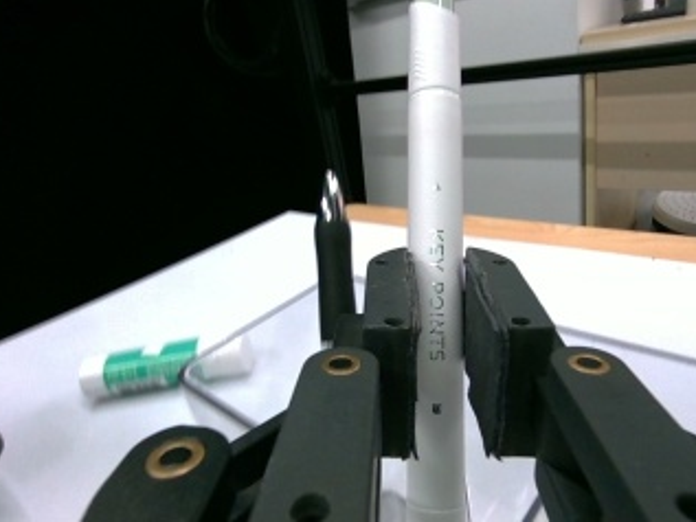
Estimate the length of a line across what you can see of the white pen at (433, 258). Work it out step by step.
True size ~ 1.1 cm
Endpoints: (411, 258), (462, 258)
Apparent size = 462 - 411 = 51 px
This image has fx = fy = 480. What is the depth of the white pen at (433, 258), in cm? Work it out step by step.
Depth = focal length * true size / apparent size = 480 * 1.1 / 51 = 10.4 cm
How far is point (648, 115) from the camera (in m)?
1.213
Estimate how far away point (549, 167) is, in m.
1.380
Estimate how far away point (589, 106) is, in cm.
127.0
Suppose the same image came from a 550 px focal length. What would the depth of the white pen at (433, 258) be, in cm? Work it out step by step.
Depth = focal length * true size / apparent size = 550 * 1.1 / 51 = 11.9 cm
